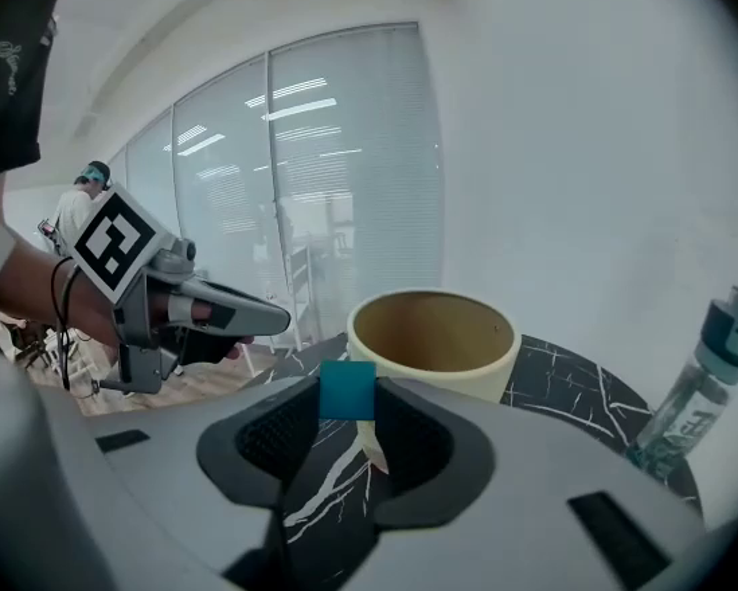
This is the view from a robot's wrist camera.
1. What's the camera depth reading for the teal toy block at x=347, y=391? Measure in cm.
11
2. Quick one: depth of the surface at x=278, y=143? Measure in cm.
111
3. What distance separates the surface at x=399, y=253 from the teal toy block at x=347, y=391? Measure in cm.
128
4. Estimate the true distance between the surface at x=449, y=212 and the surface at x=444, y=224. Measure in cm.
8
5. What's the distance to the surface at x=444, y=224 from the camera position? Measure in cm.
121
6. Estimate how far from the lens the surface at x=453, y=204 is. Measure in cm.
112
